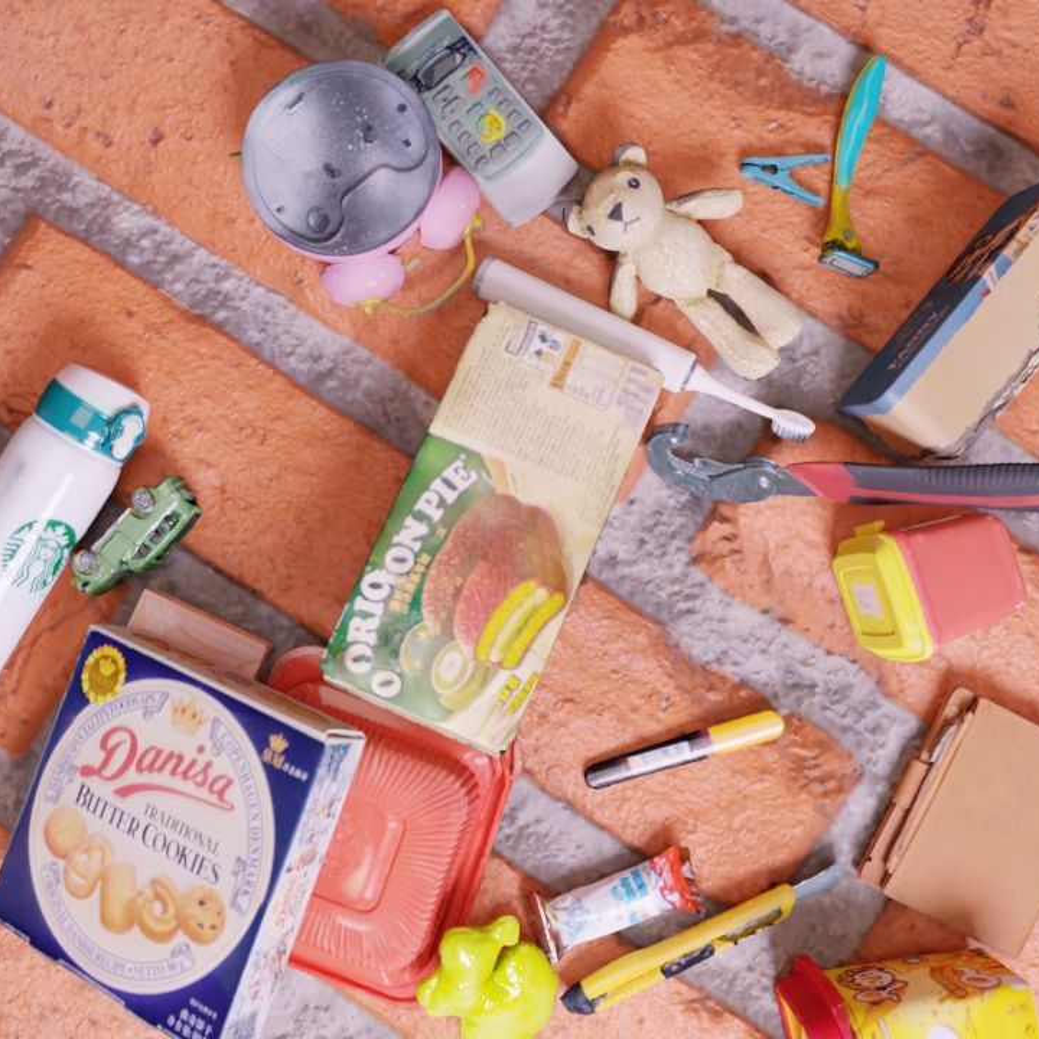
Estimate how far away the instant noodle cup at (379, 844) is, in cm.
77.0
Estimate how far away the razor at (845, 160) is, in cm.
79.8
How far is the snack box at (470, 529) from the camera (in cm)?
75.8
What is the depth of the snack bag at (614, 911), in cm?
78.7
